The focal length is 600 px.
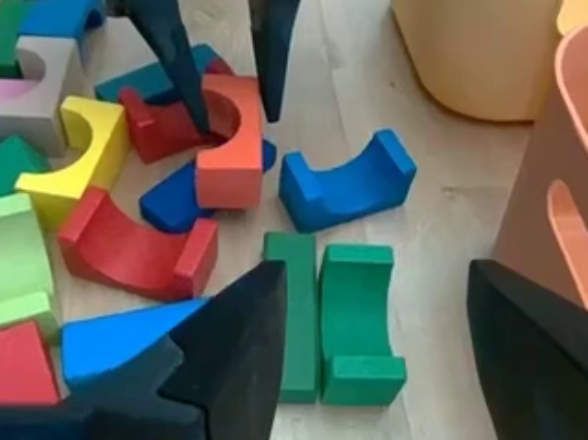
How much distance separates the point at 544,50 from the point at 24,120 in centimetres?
25.6

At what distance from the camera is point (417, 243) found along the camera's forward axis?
0.299 m

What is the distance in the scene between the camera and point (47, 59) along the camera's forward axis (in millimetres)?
310

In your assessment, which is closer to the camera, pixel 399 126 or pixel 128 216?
pixel 128 216

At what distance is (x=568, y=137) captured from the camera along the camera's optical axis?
0.632 ft

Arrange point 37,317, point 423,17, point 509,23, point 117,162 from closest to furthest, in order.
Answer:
1. point 37,317
2. point 509,23
3. point 117,162
4. point 423,17

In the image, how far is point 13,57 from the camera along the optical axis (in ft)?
1.071

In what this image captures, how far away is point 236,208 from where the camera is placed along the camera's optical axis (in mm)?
301

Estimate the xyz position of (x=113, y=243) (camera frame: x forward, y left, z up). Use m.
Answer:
(0.270, 0.079, -0.010)

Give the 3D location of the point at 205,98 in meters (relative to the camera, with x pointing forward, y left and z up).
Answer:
(0.293, 0.043, 0.060)

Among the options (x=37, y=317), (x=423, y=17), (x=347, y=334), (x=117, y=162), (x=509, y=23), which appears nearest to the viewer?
(x=37, y=317)

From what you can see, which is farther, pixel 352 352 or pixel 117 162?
pixel 117 162

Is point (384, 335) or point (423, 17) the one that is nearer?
point (384, 335)

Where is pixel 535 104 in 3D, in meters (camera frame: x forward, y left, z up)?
(0.330, -0.138, 0.066)

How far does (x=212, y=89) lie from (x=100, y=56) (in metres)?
0.109

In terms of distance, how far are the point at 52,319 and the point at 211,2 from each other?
248 millimetres

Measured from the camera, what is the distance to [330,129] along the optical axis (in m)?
0.339

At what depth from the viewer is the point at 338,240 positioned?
11.65 inches

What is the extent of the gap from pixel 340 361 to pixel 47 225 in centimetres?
14.7

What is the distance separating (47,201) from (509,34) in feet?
0.752

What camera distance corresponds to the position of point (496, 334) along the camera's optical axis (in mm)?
91

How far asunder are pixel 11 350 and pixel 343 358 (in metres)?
0.122

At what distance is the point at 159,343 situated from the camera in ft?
0.246
